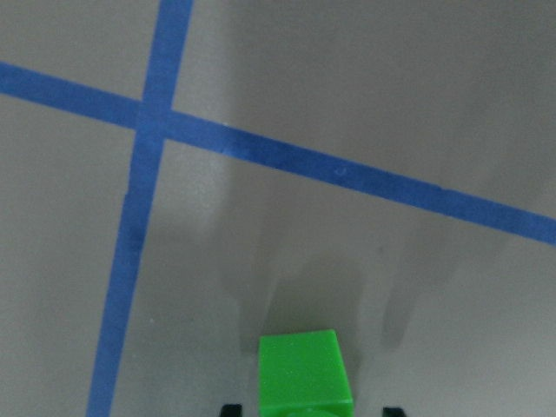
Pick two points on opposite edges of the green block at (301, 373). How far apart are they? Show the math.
Actual size ≈ 3.2 cm
Edges: (259, 373), (346, 373)
Size in the image = 346 − 259 = 87 px
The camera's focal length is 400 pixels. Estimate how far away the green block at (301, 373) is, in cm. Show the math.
Distance from the camera = focal length × actual size / size in the image = 400 × 3.2 / 87 = 14.7 cm
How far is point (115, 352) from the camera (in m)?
0.173
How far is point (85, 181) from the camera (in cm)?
14.8
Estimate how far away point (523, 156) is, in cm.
15.3
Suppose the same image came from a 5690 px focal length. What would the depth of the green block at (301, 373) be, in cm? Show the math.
Distance from the camera = focal length × actual size / size in the image = 5690 × 3.2 / 87 = 209.3 cm
